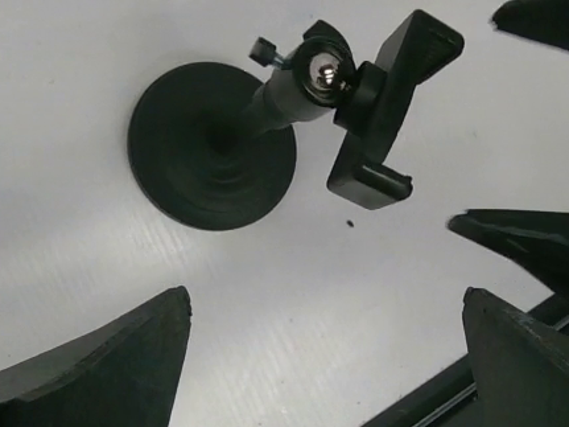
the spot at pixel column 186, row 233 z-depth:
13.8 inches
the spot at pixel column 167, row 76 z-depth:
13.6 inches
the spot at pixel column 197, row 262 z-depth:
13.9 inches
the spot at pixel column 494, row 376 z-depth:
4.5 inches
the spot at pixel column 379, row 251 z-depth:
15.8 inches
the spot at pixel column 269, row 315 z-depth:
14.5 inches
